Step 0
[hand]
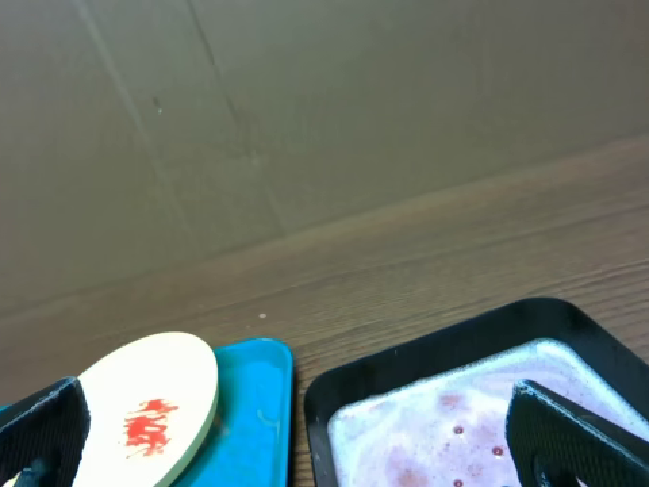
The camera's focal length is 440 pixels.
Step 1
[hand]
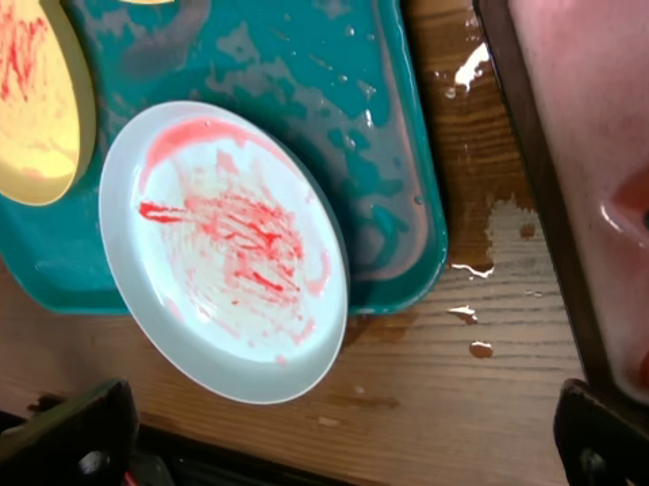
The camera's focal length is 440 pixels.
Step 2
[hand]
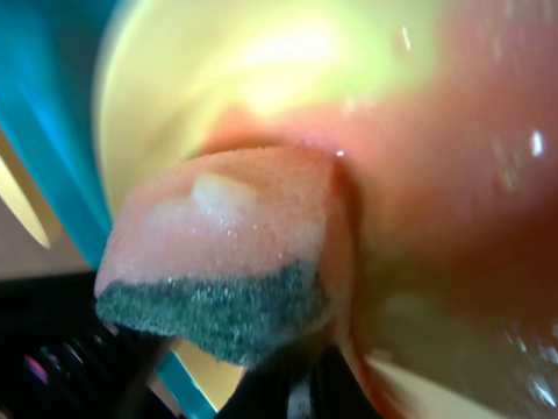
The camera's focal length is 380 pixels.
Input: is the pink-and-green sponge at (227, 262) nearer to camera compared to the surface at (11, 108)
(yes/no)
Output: Yes
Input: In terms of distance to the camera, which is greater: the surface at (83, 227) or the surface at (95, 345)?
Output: surface at (83, 227)
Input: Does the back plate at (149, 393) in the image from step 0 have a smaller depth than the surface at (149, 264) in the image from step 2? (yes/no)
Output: No
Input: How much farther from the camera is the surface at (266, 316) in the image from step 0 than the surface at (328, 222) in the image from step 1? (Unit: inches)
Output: 10.3
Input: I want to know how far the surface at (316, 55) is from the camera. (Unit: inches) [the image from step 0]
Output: 21.6
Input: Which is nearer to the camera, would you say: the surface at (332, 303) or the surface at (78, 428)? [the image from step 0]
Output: surface at (78, 428)
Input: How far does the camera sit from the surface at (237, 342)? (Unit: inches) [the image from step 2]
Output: 3.2
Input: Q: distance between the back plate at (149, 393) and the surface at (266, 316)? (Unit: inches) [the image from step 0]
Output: 5.5
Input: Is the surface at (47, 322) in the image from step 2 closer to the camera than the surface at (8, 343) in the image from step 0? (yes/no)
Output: Yes
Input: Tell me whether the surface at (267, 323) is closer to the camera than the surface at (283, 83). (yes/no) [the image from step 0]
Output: Yes
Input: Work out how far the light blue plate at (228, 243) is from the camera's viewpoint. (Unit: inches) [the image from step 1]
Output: 10.6
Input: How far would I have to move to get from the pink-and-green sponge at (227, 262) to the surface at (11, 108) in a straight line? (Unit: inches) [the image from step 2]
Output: 7.0
